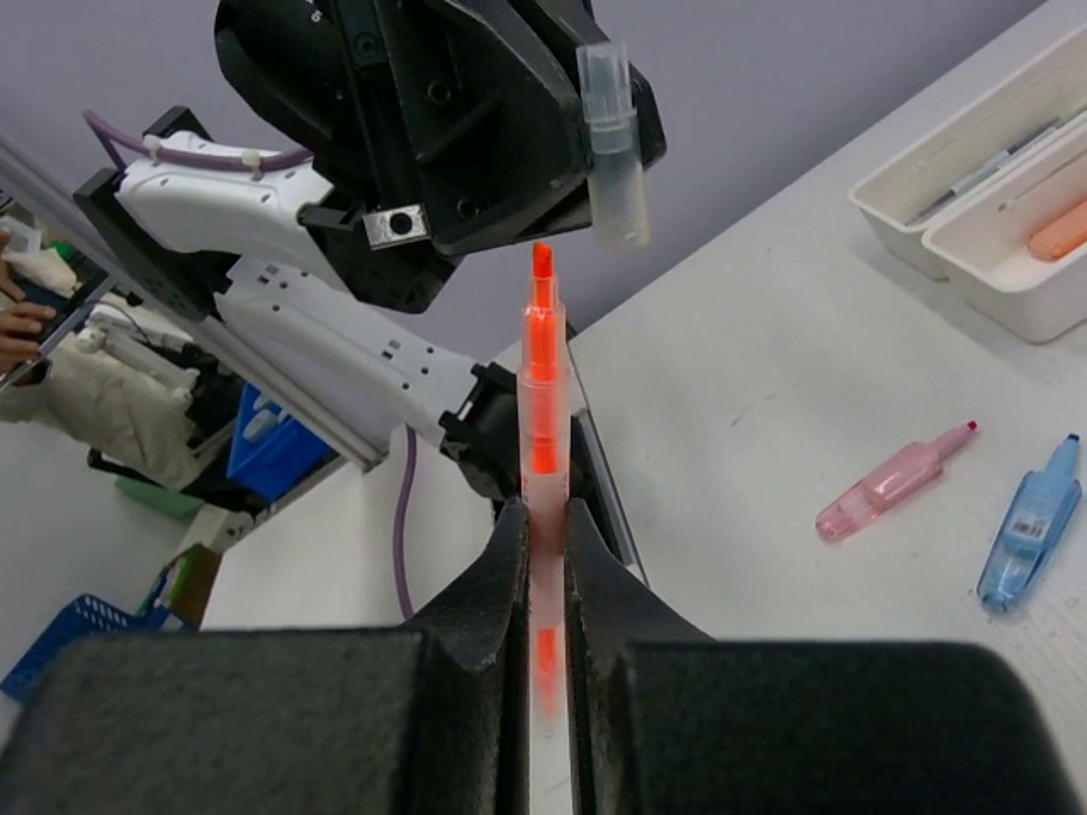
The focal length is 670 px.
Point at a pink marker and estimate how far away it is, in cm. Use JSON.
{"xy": [894, 489], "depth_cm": 41.2}
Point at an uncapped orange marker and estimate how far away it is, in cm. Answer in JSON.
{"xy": [537, 401], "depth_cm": 13.0}
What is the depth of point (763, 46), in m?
0.663
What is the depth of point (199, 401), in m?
1.429
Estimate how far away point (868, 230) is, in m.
0.589
